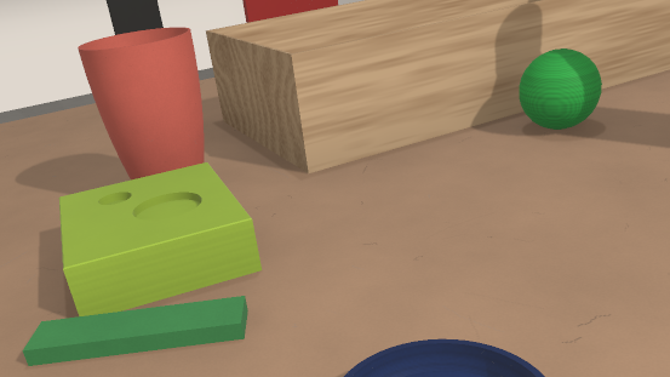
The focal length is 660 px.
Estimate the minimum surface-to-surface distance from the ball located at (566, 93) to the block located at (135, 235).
0.172 metres
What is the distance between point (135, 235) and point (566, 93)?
0.229 metres
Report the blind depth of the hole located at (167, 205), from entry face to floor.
0.003 metres
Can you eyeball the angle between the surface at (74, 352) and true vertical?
0 degrees
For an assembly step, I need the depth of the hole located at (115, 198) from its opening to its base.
0.004 metres
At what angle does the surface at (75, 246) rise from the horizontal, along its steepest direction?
0 degrees
